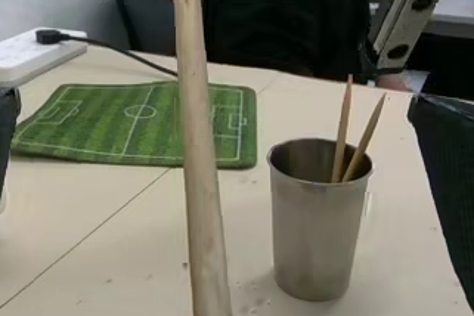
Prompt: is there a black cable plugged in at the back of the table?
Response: yes, there is

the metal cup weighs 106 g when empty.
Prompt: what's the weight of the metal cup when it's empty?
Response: 106 g

Prompt: In the real world, how wide is the cup seen at (321,217), in cm? No need to be exact.
Response: Approximately 5 centimetres.

Prompt: What is the maximum extent of the cup seen at (321,217), in cm? No need to be exact.
Response: Approximately 10 centimetres.

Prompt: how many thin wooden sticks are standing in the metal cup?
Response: there are two sticks in it.

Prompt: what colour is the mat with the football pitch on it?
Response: green with white lines

